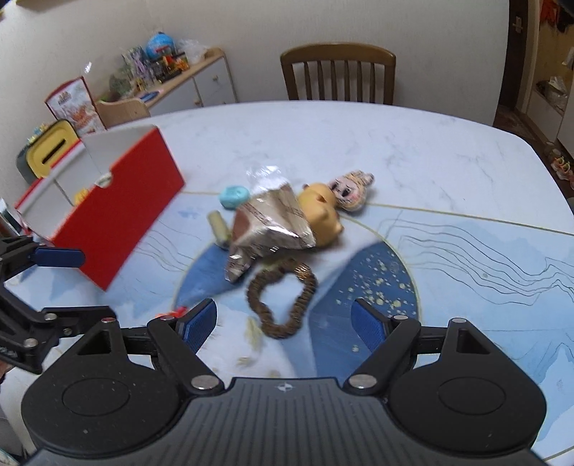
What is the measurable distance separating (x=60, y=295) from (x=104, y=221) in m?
0.164

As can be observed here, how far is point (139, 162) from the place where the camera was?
0.299 meters

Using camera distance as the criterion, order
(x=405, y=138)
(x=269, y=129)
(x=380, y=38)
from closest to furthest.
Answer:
(x=405, y=138) → (x=269, y=129) → (x=380, y=38)

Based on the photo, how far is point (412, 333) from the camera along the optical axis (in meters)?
0.079

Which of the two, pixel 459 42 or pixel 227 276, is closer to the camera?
pixel 227 276

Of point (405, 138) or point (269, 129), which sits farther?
point (269, 129)

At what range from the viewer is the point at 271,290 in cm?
25.7

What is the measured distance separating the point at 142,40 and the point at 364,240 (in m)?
1.327

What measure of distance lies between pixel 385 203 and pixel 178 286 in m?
0.258

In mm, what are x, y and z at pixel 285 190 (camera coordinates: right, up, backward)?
(1, 52, -285)

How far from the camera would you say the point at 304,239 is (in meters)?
0.239

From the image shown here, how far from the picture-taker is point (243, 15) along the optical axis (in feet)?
2.749

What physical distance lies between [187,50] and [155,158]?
93.4cm

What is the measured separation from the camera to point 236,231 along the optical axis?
26.7cm

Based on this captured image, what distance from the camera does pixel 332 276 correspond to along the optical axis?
258 millimetres

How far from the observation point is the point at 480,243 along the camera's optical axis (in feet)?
0.813

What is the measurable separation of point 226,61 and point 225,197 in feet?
3.500

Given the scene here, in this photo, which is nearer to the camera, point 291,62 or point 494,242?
point 494,242

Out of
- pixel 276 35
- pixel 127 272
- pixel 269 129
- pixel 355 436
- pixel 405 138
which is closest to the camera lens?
pixel 355 436

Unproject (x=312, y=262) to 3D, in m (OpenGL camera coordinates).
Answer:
(0.028, -0.023, -0.271)

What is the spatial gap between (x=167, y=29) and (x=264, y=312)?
4.521ft

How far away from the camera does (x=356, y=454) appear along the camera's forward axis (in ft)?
0.114

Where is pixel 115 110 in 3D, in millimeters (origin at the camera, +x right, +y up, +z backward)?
(-535, 409, -653)
